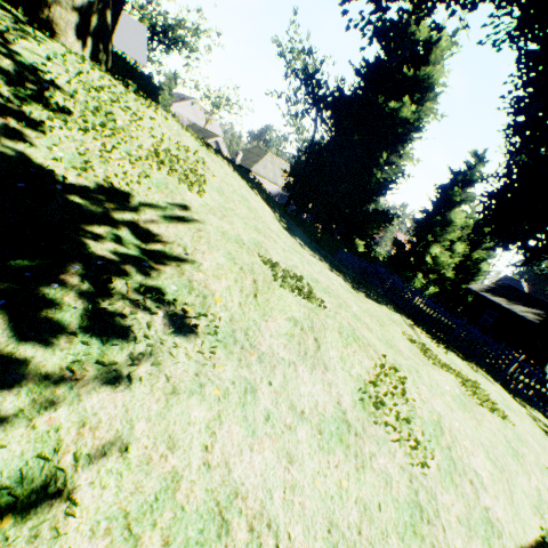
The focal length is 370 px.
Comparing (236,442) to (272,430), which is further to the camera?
(272,430)

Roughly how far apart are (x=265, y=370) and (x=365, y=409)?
1.65 m

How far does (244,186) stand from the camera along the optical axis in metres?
12.7

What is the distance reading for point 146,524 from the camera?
2.98 m

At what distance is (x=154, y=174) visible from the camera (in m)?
7.88

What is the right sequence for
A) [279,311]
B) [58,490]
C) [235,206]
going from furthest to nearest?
[235,206] > [279,311] > [58,490]

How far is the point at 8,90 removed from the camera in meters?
6.97

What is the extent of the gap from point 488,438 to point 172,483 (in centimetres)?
631

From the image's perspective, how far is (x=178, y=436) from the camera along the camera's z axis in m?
3.56

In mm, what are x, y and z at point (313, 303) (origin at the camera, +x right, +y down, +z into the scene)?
(731, 547, 6542)

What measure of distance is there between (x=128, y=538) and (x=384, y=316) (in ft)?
26.2

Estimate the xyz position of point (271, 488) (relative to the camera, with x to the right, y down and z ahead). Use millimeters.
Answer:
(-24, 2277, 3708)

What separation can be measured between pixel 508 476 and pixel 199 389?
612 centimetres

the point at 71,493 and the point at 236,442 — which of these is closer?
the point at 71,493

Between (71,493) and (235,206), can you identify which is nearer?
(71,493)

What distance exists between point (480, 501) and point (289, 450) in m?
3.60

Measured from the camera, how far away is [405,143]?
3554 cm

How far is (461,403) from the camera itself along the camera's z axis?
7.17m

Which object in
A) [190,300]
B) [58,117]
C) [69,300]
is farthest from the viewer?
[58,117]

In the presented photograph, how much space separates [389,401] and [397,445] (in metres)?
0.70

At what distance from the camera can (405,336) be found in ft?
29.8

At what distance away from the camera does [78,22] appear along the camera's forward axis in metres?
10.2

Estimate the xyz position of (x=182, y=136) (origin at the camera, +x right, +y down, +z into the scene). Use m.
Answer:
(-2.63, -3.95, 11.28)
